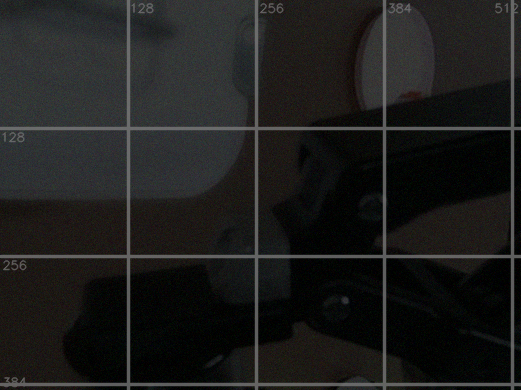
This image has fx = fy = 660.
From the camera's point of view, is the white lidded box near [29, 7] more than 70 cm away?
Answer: nope
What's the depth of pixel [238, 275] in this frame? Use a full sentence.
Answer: The camera sees pixel [238, 275] at a depth of 12.5 cm.
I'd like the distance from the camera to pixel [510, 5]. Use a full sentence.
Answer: The camera is separated from pixel [510, 5] by 121.6 cm.
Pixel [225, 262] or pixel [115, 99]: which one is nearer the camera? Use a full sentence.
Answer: For pixel [225, 262] versus pixel [115, 99], closer to the camera is pixel [225, 262].
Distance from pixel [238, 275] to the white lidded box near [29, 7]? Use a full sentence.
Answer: From the white lidded box near [29, 7] to pixel [238, 275] it is 31.8 cm.
